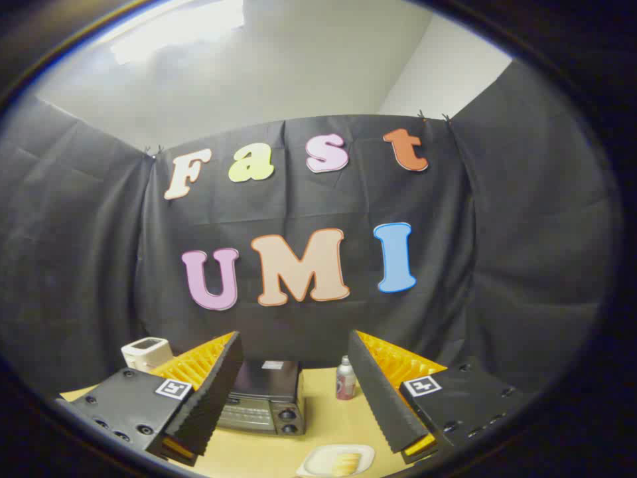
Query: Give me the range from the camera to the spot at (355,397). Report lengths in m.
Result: About 0.505 metres from the camera.
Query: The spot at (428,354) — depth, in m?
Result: 0.743 metres, roughly.
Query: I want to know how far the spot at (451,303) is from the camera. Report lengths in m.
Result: I'd estimate 0.770 metres.
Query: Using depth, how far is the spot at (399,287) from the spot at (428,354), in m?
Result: Around 0.410 metres.
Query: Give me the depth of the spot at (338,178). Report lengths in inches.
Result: I'd estimate 34.7 inches.
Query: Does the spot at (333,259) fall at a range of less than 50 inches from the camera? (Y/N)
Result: Y.
